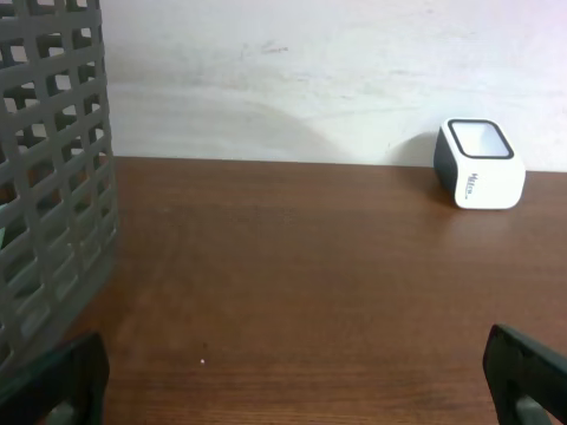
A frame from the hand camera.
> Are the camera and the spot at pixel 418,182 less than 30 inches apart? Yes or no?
yes
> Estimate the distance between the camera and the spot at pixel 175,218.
18.3 inches
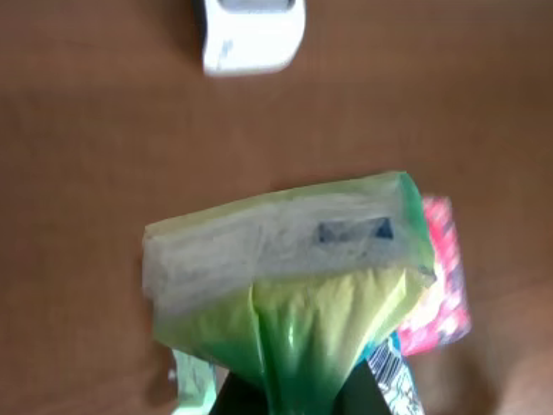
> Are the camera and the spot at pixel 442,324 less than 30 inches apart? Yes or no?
yes
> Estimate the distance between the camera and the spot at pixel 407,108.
19.9 inches
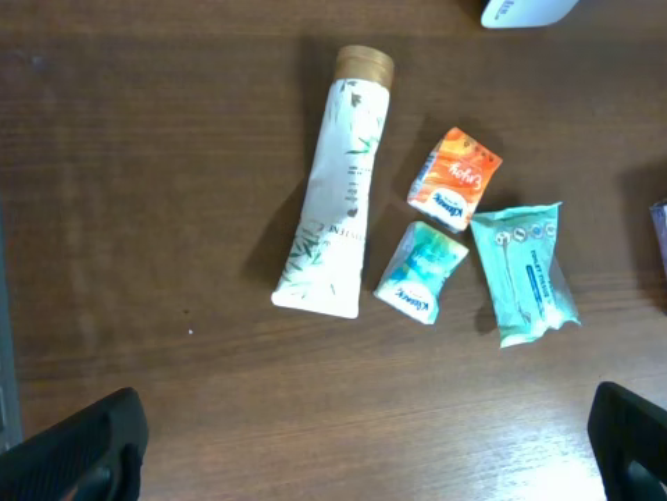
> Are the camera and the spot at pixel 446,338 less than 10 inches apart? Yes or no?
no
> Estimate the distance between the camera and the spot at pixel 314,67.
15.5 inches
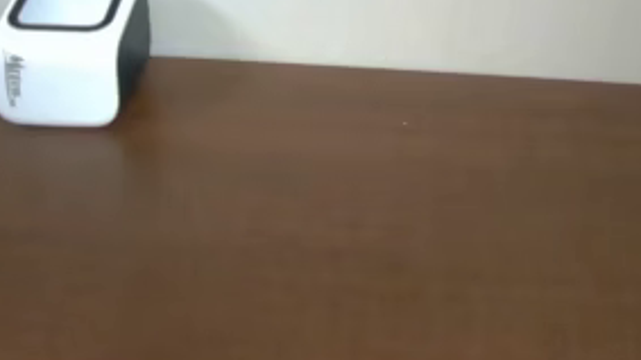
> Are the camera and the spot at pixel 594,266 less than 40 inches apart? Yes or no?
yes
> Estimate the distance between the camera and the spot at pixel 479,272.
15.4 inches
